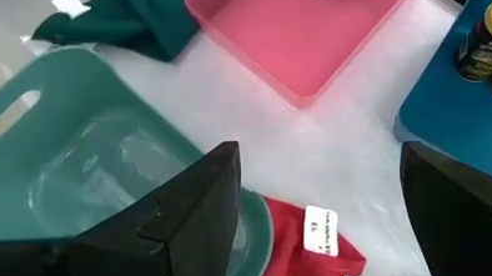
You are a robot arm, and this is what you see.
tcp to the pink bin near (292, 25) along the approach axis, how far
41.0 cm
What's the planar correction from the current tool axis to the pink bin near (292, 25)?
left by 0.8 cm / down by 5.0 cm
